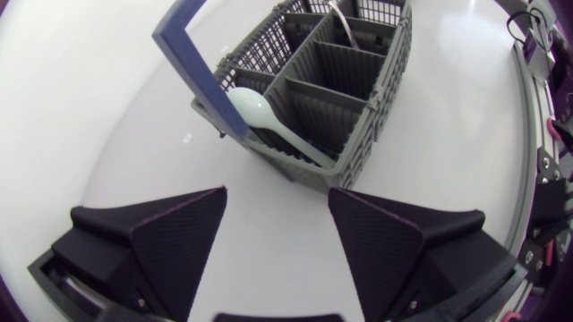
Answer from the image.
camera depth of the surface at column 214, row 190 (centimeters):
9.1
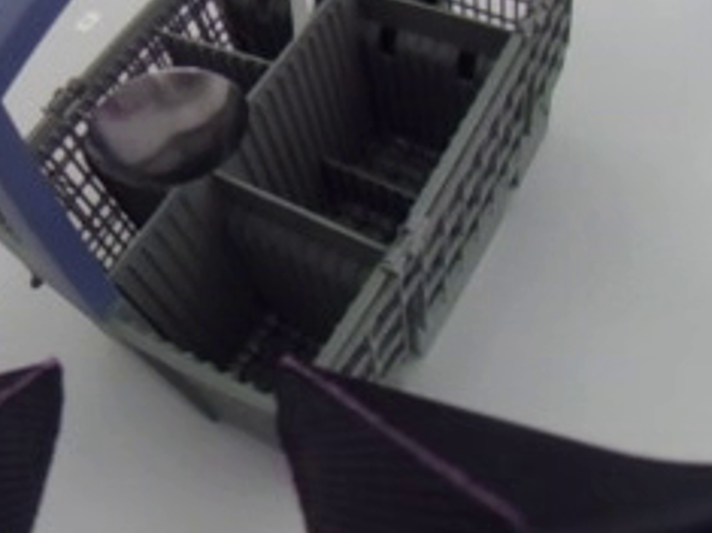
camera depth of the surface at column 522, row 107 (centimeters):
26.2
